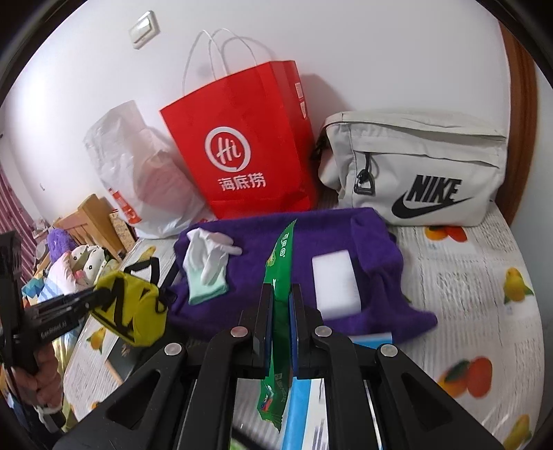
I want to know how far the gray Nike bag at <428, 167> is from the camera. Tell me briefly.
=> Roughly 23.9cm.
